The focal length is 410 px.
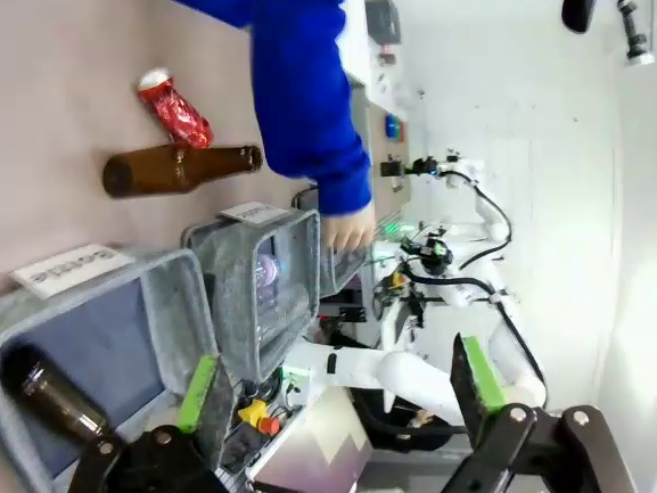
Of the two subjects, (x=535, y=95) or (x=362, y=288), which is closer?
(x=362, y=288)

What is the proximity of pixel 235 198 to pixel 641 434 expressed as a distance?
3.132 meters

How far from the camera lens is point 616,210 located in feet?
9.580

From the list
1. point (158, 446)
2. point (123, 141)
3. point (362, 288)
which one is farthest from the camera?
point (362, 288)

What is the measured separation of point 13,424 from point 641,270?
3428 mm

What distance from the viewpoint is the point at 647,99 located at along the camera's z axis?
2165 millimetres

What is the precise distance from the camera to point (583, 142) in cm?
294.7

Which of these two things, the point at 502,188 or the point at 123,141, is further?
the point at 502,188

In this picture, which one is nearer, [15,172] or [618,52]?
[15,172]

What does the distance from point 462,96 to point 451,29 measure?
2.039ft

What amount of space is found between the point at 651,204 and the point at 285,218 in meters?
2.893

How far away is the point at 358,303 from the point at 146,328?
188.3 cm

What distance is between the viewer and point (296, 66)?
0.456m

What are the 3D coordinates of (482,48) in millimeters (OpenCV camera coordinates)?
(1331, -1710, 3126)

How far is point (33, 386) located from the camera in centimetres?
27.6

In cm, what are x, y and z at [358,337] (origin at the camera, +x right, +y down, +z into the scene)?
(21.6, 66.4, 296.2)

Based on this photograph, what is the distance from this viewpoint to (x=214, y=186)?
621 mm

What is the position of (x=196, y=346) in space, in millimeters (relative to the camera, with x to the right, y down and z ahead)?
(-168, 128, 499)

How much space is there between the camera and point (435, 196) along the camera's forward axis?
136.89 inches

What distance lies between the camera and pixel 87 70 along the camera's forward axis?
371 millimetres

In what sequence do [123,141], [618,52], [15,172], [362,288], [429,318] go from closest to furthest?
[15,172] → [123,141] → [362,288] → [618,52] → [429,318]

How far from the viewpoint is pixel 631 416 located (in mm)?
2365

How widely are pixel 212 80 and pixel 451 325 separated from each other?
3.510 m
